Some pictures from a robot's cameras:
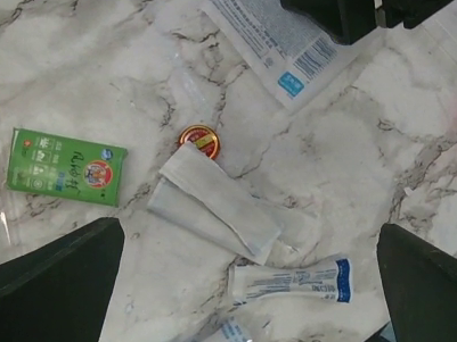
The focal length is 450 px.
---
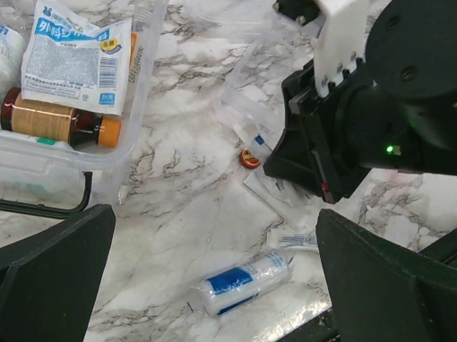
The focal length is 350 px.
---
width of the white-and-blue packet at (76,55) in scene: 8.9 cm
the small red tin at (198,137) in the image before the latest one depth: 27.6 cm
